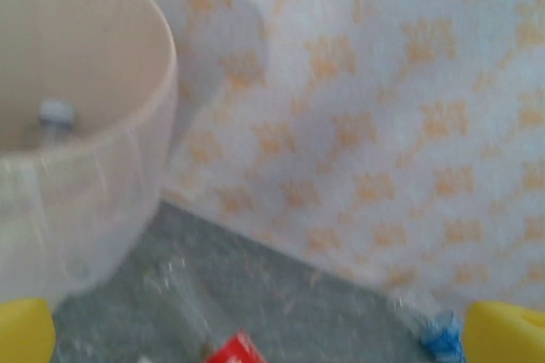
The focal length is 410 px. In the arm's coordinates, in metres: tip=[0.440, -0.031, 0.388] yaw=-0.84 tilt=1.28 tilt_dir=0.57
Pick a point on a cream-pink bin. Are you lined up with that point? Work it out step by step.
Cream-pink bin: at (34, 18)
Spot straight below the gripper: below the image
Error right in the image ≈ -0.144 m
Error up in the image ≈ 0.309 m
Image right, in the arm's axes = (cos(yaw), sin(yaw)) = (cos(-0.84), sin(-0.84)) = (0.667, -0.745)
Image up, in the arm's axes = (-sin(yaw), cos(yaw)) = (0.745, 0.667)
Move = error right · image right + error up · image up = -0.144 · (0.667, -0.745) + 0.309 · (0.745, 0.667) = (0.134, 0.313) m
New position = tip + move = (0.440, -0.031) + (0.134, 0.313) = (0.574, 0.282) m
Length of the move = √(0.134² + 0.313²) = 0.340 m
Lined up (within 0.02 m)? 0.340 ≥ 0.02, so no
